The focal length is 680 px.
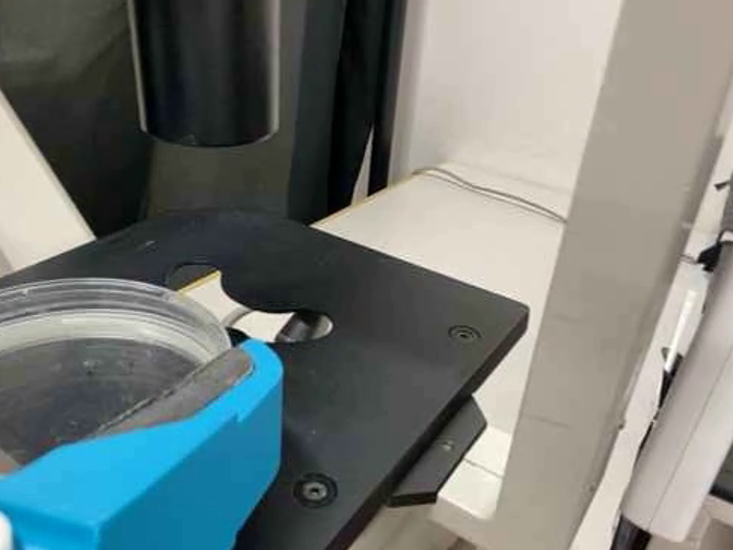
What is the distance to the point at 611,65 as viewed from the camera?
138 mm

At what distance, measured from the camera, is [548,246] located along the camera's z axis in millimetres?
817

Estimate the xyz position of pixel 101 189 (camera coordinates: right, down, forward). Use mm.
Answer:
(-285, -93, 726)

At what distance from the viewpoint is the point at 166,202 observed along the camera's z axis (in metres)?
0.804

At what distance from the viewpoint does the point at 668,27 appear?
0.131m

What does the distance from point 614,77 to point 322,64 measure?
33.05 inches

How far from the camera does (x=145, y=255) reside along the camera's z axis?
307mm

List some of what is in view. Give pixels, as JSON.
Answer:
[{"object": "clear petri dish", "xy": [0, 386]}]

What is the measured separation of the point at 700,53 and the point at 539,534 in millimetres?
131

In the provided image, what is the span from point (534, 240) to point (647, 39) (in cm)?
71.4

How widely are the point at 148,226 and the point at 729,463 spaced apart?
0.875 ft

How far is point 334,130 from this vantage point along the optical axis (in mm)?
1010

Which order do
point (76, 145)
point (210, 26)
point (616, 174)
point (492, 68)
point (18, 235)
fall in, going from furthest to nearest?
point (492, 68) > point (76, 145) > point (18, 235) > point (210, 26) > point (616, 174)

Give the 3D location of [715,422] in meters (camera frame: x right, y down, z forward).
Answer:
(0.099, 0.042, 0.198)

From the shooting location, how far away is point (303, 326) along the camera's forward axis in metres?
0.275

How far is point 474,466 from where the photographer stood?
0.720 ft

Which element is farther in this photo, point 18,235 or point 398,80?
point 398,80

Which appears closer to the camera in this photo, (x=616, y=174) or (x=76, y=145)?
(x=616, y=174)
